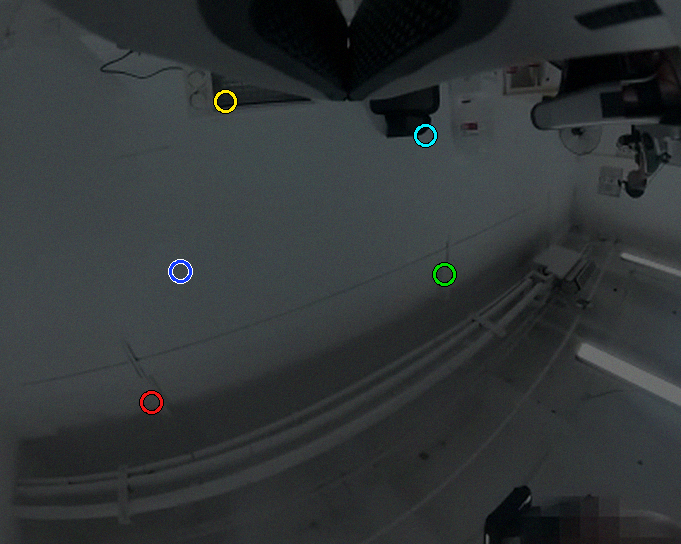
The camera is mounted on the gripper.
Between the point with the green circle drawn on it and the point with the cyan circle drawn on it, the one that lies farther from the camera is the point with the green circle drawn on it.
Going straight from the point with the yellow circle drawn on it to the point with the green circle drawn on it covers 229 cm.
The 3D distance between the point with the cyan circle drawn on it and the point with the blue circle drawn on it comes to 182 cm.
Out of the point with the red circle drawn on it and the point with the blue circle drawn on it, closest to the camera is the point with the blue circle drawn on it.
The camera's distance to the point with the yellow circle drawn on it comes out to 62 cm.
